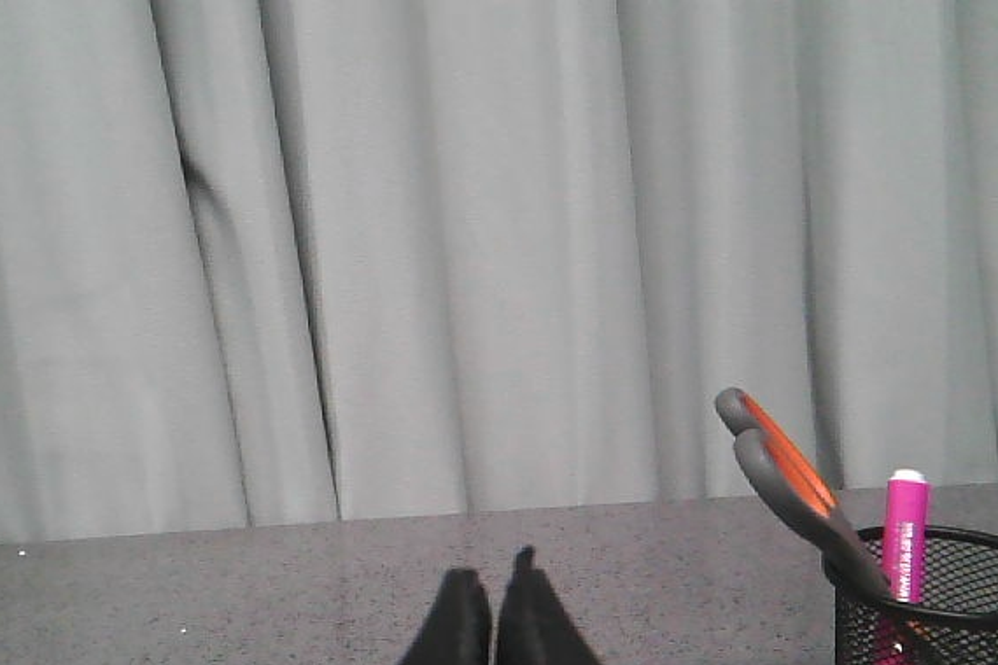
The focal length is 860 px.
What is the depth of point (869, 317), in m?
0.700
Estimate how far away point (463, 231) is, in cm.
70.9
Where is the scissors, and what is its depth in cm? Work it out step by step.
Location: (787, 482)
Endpoints: (717, 397), (881, 597)
Span in the image = √((881 − 717)² + (597 − 397)²) = 259 px
True span ≈ 9.8 cm
Distance from the camera = focal length × true span ÷ span in the image = 860 × 9.8 ÷ 259 = 32.5 cm
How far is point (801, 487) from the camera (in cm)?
32.8
